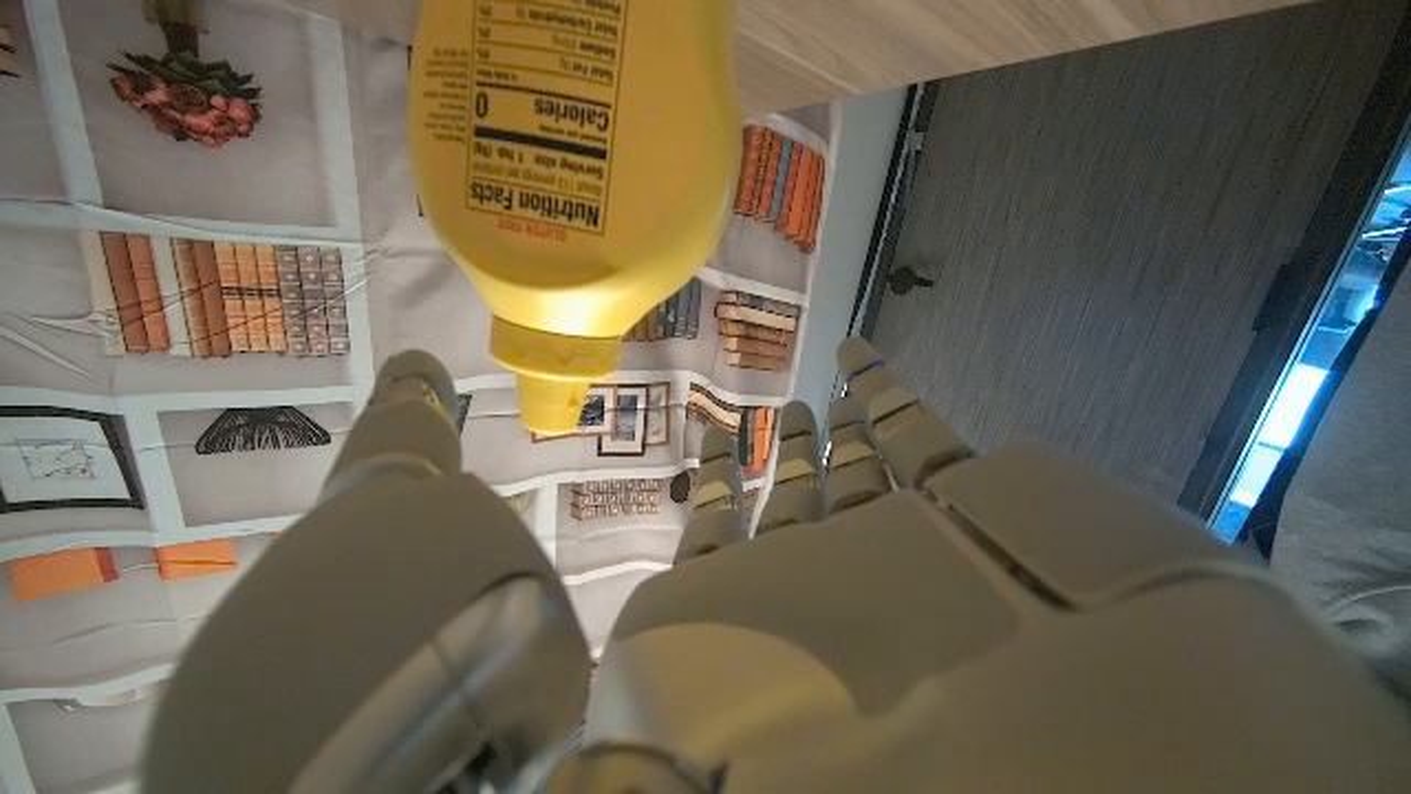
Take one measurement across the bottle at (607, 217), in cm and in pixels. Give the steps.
Actual size ≈ 7.9 cm
Opposite edges: (431, 217), (726, 217)
Apparent size = 726 - 431 = 295 px
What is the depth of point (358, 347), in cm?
54.0
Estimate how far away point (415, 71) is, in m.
0.128
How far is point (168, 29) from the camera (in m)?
0.413
